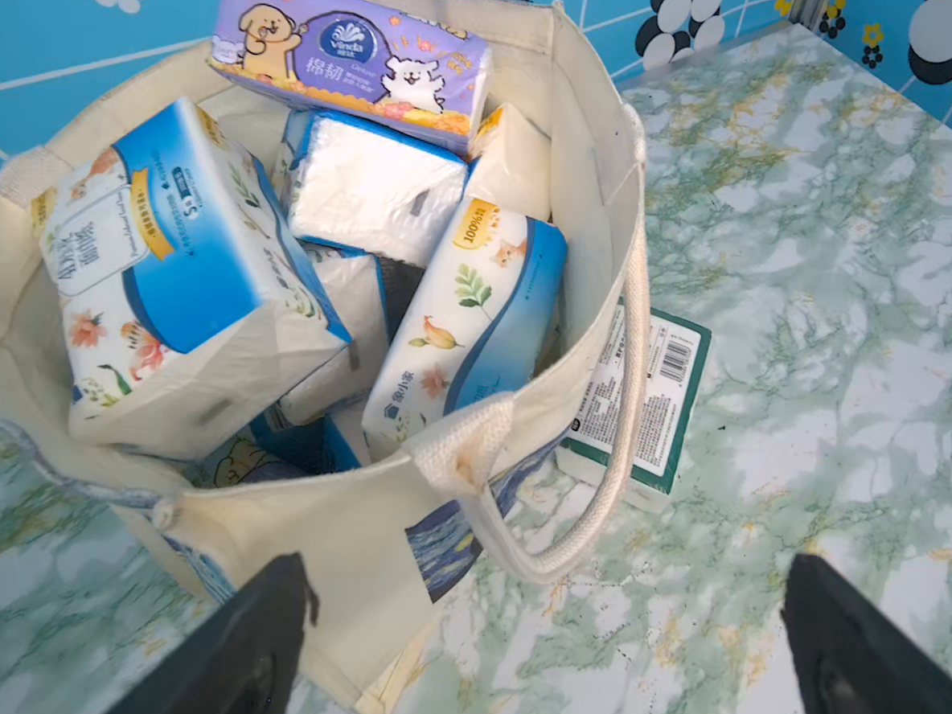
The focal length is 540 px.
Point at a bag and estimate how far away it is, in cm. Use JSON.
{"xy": [376, 523], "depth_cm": 20.5}
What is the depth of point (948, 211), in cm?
60.5
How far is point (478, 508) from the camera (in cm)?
19.3
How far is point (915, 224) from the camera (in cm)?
59.4
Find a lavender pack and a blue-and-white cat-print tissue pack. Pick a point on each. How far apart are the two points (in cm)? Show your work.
Lavender pack: pixel (307, 44), depth ≈ 27.4 cm
Blue-and-white cat-print tissue pack: pixel (199, 319), depth ≈ 20.8 cm
Offset in the image plane ≈ 12.7 cm
Depth offset = 27.4 - 20.8 = 6.6 cm
Distance = √(offset in the image plane² + depth offset²) = √(12.7² + 6.6²) = 14.3 cm
